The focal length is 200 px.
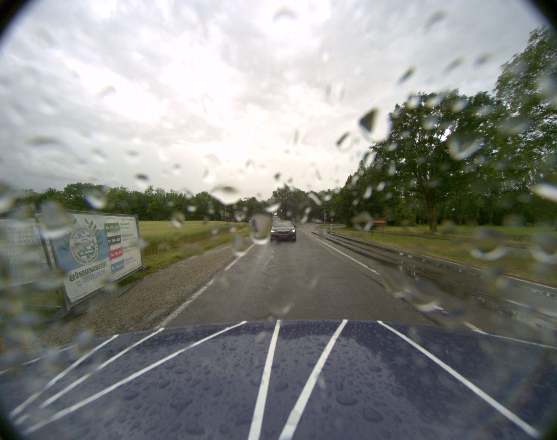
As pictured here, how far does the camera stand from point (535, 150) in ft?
28.0

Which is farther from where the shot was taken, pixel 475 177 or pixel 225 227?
pixel 225 227

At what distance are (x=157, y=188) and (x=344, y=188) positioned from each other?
250 ft

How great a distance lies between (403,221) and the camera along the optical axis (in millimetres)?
60226

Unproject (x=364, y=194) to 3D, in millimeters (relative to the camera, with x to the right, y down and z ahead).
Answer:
(13116, -4231, 30084)

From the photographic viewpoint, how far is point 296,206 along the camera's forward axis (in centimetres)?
5791

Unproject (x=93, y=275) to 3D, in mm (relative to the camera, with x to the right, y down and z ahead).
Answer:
(-4084, 1165, 4293)

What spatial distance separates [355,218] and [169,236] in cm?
3167

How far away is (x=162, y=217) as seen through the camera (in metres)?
74.9

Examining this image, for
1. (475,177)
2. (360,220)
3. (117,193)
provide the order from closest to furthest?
(475,177)
(360,220)
(117,193)

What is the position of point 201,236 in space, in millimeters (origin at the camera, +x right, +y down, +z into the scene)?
(-6742, 1199, 16982)

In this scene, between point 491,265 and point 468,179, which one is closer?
point 491,265

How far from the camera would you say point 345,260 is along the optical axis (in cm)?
791

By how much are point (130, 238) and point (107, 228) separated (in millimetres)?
1264

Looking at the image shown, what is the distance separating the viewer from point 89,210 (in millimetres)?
78978

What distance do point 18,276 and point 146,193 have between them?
3320 inches

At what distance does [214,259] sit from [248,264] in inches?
96.6

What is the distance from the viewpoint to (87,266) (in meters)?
4.19

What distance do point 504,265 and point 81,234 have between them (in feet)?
44.3

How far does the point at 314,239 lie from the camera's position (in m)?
16.3

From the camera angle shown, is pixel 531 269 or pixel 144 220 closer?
pixel 531 269

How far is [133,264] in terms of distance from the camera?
6.15 meters

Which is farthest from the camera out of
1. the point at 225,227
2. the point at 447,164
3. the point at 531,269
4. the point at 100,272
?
the point at 225,227
